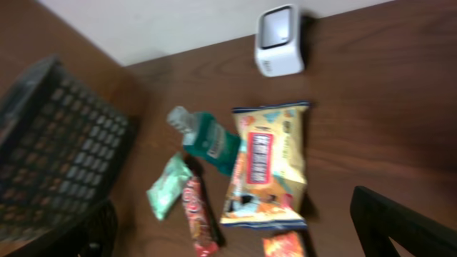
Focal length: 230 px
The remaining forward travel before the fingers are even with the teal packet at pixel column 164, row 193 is 11.9 inches.
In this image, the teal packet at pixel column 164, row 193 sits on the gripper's left.
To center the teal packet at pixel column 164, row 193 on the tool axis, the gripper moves 5.1 inches left and 9.8 inches down.
